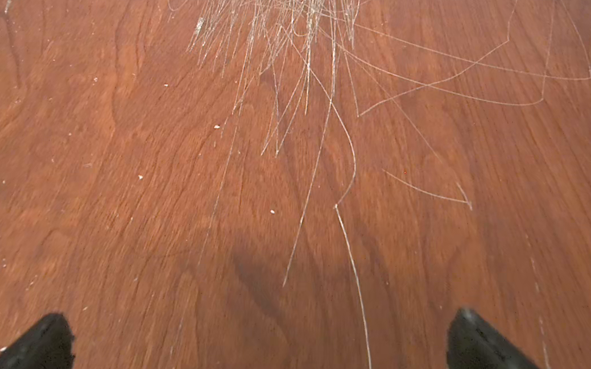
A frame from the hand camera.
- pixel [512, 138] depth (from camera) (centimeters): 21.4
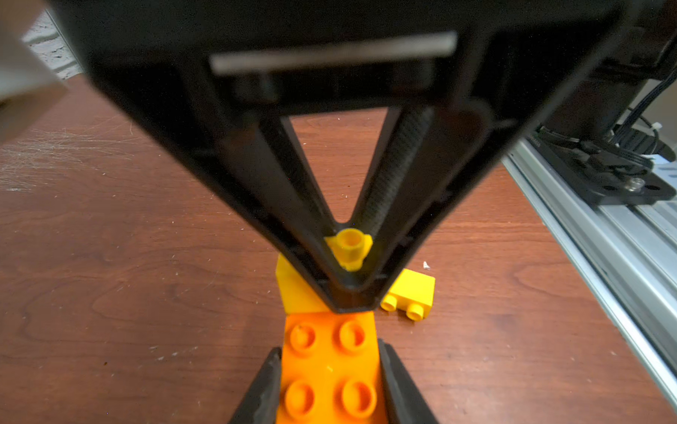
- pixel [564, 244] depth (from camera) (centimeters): 20.2
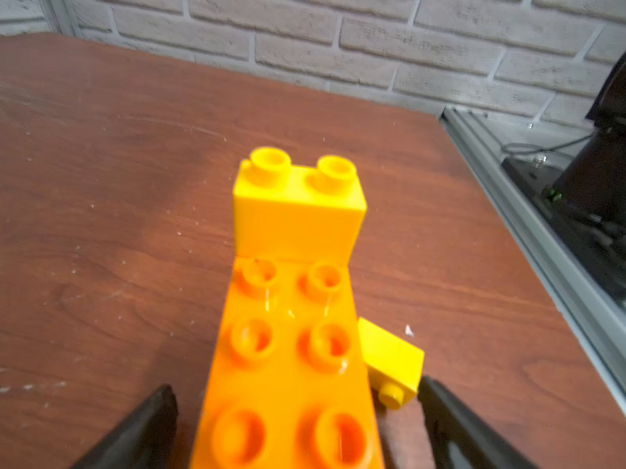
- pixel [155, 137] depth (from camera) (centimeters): 24.2
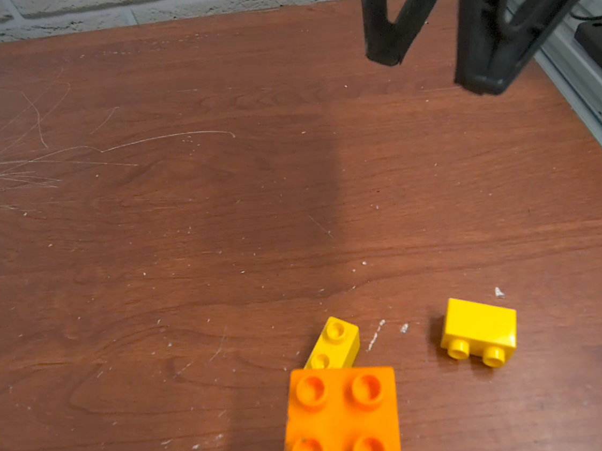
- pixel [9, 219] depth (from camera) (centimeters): 29.5
